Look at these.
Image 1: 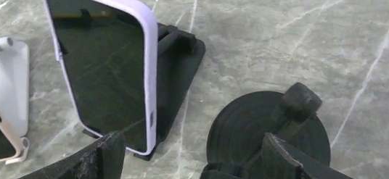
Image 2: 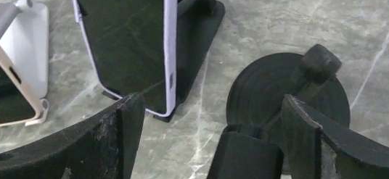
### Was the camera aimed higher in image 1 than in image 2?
Yes

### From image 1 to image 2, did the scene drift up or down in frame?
Up

